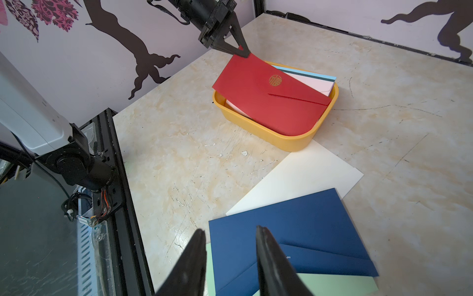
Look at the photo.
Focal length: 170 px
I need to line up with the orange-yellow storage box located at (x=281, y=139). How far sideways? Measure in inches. Right by 3 inches.
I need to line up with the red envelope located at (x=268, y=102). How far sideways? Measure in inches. Right by 3 inches.
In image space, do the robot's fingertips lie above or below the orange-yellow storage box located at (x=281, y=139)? Below.
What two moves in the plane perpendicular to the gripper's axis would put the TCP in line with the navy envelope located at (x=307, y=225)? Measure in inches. Right by 5 inches, then down by 5 inches.
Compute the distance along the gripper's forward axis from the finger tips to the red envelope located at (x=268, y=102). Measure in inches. 11 inches.
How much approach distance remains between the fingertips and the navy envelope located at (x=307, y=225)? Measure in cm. 12 centimeters.
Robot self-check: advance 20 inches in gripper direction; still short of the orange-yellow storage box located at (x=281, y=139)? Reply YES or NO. NO.
